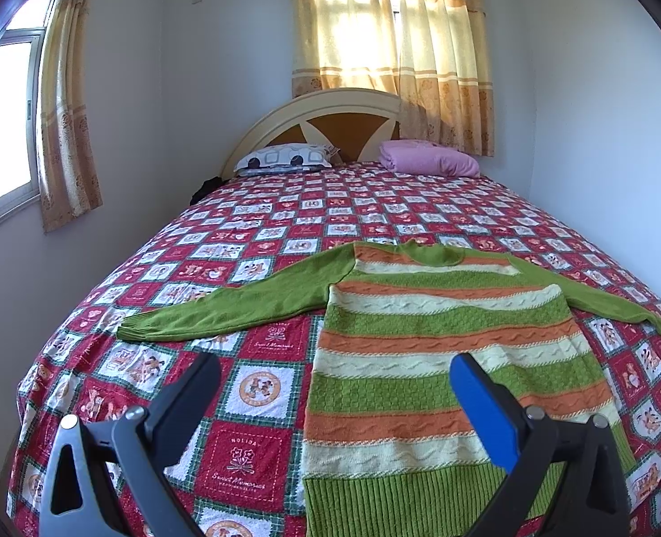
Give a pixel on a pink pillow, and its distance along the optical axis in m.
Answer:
(430, 159), 1.341 m

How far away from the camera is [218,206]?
40.35 inches

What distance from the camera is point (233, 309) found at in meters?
0.425

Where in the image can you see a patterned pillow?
(287, 159)

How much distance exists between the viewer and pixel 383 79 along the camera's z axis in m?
1.560

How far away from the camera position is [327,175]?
4.577 feet

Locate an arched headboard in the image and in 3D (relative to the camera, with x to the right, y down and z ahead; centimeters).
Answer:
(341, 119), at (7.0, -102.4, 168.0)

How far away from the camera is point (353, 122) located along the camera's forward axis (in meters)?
1.685

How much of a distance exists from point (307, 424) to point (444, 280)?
342 mm

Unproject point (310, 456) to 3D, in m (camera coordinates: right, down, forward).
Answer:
(-0.019, 0.175, 0.212)

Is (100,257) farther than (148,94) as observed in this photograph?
No

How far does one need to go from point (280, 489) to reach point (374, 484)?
0.282ft

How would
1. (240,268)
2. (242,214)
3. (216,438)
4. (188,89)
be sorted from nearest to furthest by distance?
(216,438) → (240,268) → (242,214) → (188,89)

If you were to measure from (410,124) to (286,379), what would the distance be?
1.858m

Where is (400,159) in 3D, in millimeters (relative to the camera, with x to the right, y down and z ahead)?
(373, -589, 1362)

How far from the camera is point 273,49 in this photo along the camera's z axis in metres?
1.483

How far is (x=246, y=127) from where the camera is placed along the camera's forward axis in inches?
68.79

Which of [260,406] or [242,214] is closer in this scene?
[260,406]

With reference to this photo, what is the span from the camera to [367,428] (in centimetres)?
23.8

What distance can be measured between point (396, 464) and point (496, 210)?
94.5 cm
